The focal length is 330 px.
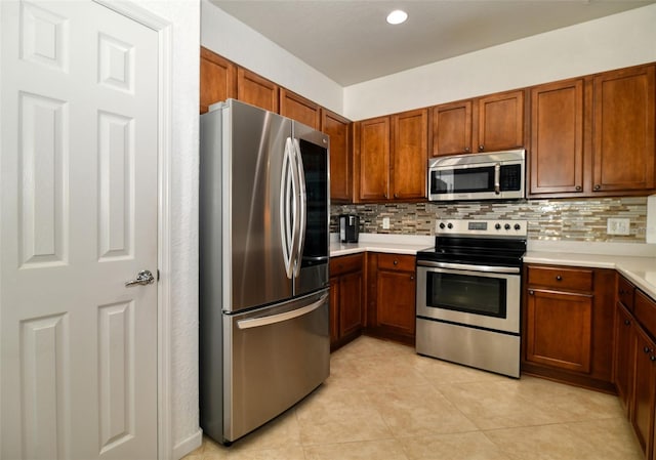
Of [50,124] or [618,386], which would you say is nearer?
[50,124]

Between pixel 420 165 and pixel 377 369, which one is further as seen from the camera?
pixel 420 165

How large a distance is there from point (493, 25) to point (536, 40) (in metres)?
0.47

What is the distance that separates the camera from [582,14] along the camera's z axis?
252cm

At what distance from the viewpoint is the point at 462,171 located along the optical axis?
2.97m

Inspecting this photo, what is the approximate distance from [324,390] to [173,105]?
2046 mm

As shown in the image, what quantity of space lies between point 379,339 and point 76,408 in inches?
101

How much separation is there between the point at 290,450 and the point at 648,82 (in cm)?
334

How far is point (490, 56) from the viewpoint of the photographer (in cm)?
303

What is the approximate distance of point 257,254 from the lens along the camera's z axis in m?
1.80

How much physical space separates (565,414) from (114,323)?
2.60 meters

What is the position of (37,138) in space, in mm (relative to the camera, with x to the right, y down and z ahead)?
(-1074, -337, 1223)

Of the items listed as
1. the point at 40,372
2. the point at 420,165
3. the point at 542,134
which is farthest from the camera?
the point at 420,165

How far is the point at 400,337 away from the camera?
321 cm

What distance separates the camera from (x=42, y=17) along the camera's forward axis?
123 centimetres

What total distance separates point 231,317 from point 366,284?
1819 mm

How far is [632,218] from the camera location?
257 cm

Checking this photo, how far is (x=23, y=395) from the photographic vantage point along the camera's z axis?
1.21 metres

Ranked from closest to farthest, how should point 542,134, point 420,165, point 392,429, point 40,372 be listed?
point 40,372
point 392,429
point 542,134
point 420,165

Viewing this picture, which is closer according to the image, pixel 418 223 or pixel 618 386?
pixel 618 386

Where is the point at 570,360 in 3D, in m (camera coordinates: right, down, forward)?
(1.73, 0.93, 2.36)

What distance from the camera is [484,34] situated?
279 centimetres

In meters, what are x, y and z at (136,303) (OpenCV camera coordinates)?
(-0.88, 0.34, 1.53)
